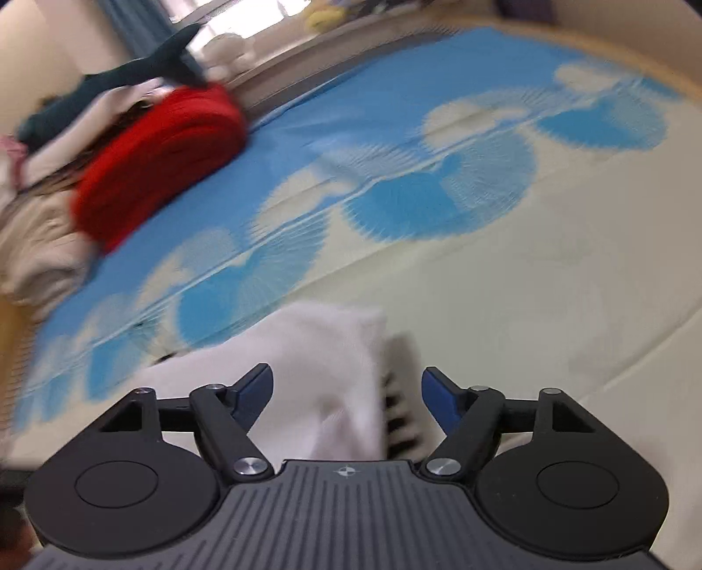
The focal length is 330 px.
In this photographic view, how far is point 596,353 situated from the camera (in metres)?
0.189

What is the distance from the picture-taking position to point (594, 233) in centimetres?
24.3

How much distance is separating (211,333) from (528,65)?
79.2 centimetres

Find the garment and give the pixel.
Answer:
[307,373]

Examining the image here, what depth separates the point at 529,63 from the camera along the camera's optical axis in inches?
19.85

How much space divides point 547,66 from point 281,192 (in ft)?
2.055

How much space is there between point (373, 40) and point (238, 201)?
98.2cm

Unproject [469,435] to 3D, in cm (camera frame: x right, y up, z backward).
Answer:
(2.8, -3.3, -6.8)

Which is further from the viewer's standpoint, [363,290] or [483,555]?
[363,290]

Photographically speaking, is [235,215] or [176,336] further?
[235,215]

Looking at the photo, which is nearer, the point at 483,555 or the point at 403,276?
the point at 483,555

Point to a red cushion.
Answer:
(162, 162)

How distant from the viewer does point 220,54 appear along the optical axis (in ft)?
3.207

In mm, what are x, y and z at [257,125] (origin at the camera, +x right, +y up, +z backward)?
(-275, 510, -865)

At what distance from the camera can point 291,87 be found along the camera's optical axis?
1029 millimetres

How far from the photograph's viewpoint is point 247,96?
1.069 meters

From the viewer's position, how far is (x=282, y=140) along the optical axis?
704mm

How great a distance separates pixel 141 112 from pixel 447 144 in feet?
2.778

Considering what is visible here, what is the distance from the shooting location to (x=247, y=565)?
0.107ft
